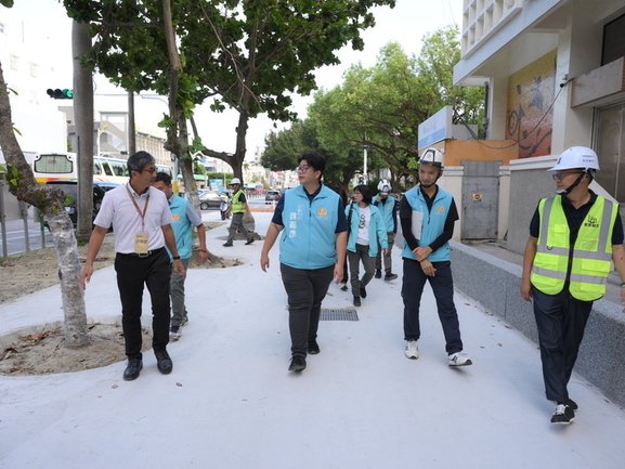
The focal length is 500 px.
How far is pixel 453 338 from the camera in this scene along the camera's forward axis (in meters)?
4.19

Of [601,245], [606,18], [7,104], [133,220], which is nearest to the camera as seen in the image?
[601,245]

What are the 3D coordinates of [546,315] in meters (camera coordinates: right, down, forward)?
(1.55, 0.54, 3.29)

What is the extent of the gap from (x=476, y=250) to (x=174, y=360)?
4730 mm

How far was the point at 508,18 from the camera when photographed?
10.9 m

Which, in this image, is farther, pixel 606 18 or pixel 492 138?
pixel 492 138

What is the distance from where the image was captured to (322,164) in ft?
13.8

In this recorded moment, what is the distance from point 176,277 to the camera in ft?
16.4

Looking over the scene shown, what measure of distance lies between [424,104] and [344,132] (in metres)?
4.70

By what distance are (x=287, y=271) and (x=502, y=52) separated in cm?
1066

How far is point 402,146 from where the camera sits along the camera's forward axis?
29777 mm

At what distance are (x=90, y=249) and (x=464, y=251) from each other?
531 cm

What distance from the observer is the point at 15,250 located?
12.4 m

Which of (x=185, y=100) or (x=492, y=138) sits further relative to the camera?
(x=492, y=138)

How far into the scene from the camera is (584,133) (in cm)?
988

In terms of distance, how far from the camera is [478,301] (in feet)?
21.9

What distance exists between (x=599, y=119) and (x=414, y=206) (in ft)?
25.0

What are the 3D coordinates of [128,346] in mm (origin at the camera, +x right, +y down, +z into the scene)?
(-1472, 891, 3946)

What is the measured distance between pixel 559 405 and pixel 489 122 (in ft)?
41.6

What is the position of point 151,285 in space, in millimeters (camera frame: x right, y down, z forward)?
(-1291, 407, 3949)

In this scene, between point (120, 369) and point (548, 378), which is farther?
point (120, 369)

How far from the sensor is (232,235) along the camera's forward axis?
12.6 meters

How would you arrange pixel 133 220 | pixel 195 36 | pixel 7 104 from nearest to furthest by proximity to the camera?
pixel 133 220
pixel 7 104
pixel 195 36
